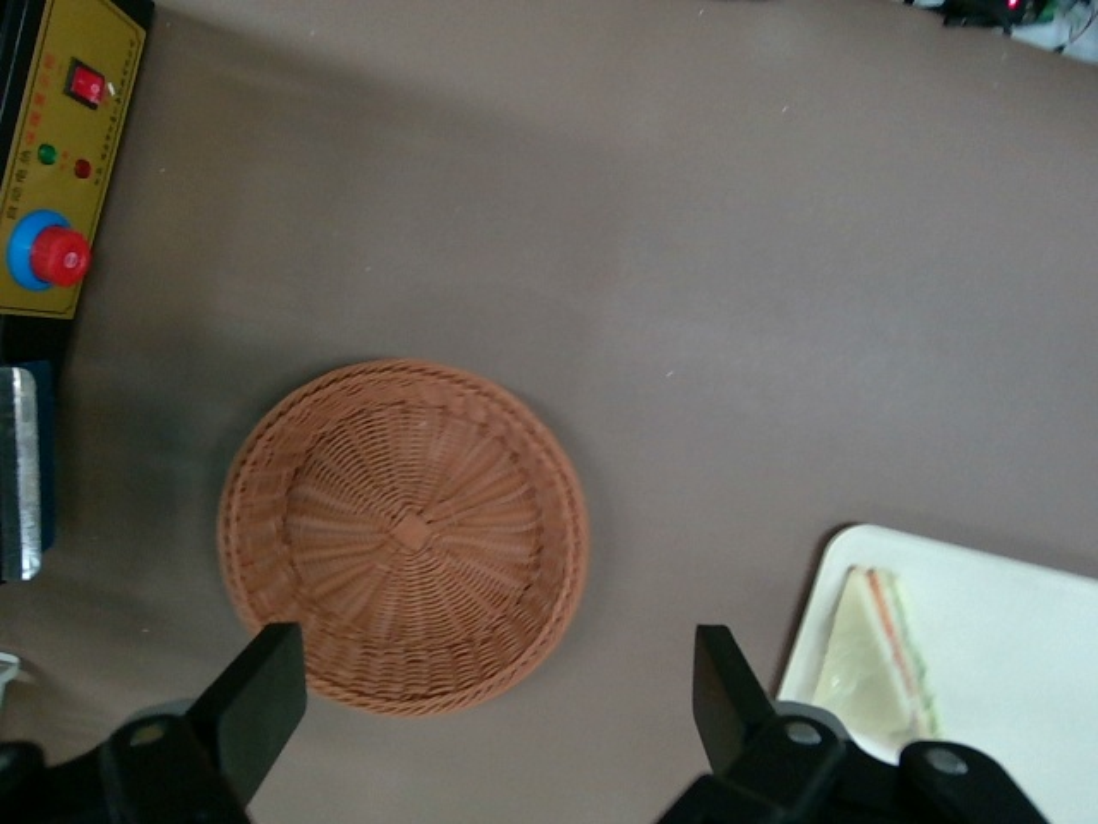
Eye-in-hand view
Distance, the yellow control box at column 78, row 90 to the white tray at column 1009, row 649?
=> 88.0 cm.
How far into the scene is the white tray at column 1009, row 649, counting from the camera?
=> 60.4 cm.
